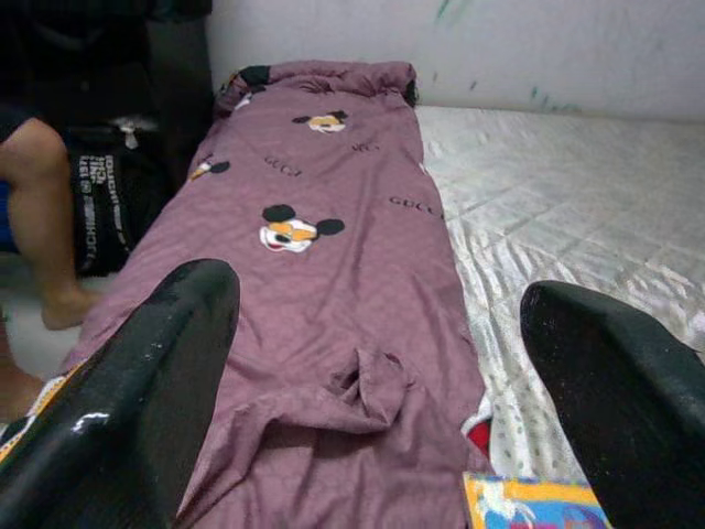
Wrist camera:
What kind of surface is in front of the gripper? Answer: It looks like a bed or mattress with a pale quilted cover and some bedding laid out on it.
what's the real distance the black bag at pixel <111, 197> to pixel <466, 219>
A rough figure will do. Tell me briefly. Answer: Taking depth into account, the black bag at pixel <111, 197> and pixel <466, 219> are 86 cm apart.
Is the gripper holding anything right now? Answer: No, nothing between the fingers
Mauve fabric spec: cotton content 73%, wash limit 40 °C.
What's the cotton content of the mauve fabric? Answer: The mauve fabric's cotton content is 73%.
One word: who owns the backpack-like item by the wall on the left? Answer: Unknown
